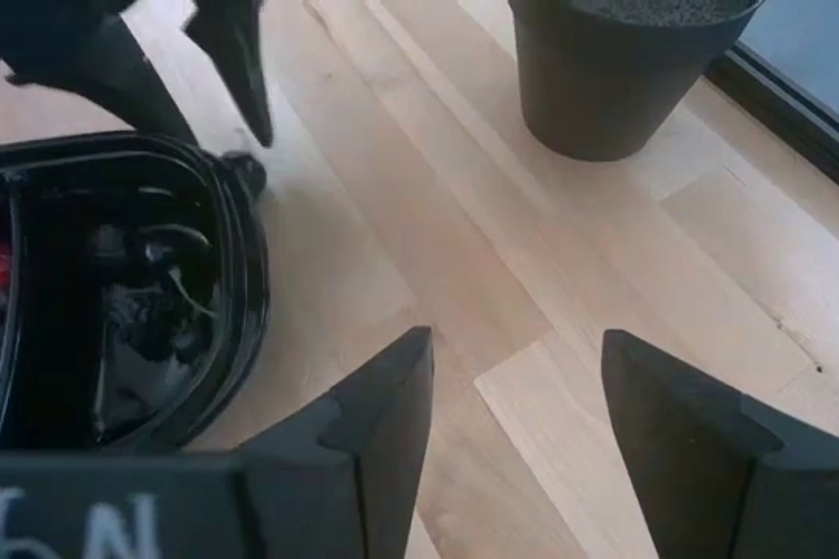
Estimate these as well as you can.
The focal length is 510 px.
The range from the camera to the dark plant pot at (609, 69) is 0.223m.
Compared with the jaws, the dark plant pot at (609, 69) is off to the right.
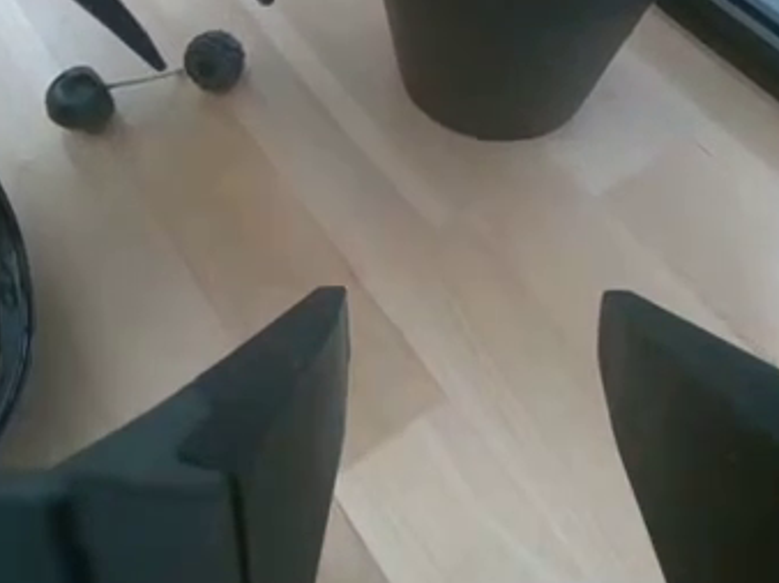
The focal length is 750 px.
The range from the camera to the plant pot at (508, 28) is 0.238m.
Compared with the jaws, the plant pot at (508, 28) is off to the right.
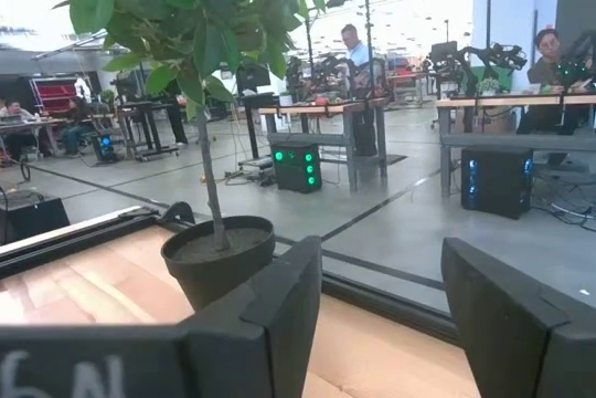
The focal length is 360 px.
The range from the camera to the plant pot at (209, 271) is 0.333m.
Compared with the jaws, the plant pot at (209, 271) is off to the left.
